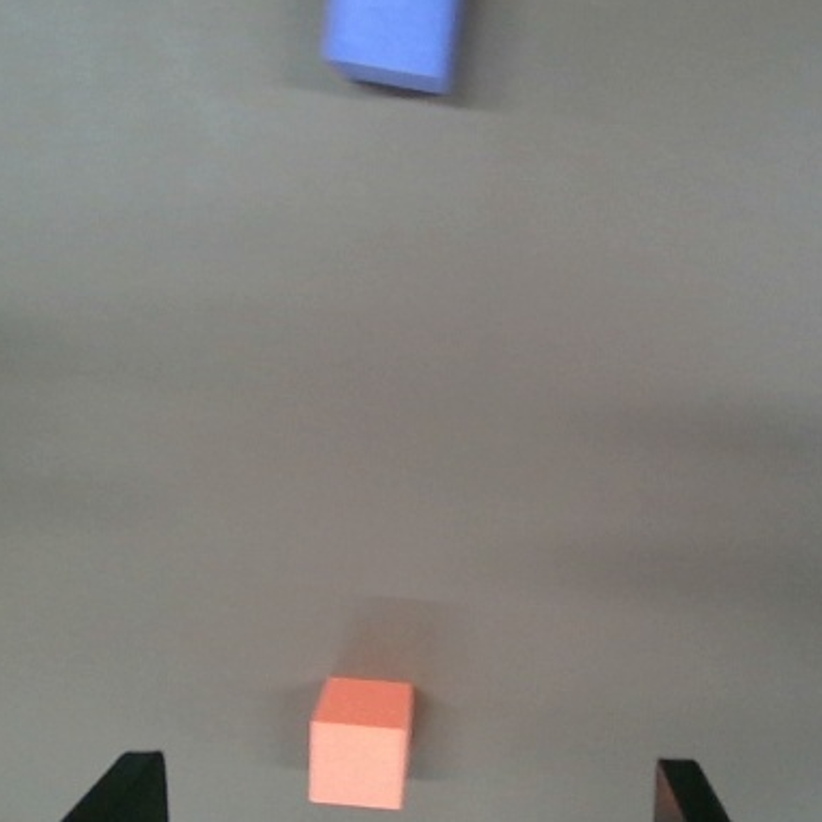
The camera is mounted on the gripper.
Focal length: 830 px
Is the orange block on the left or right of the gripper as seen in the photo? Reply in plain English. It's left for the orange block.
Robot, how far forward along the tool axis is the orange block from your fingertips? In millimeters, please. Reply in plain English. Around 362 millimetres to go.
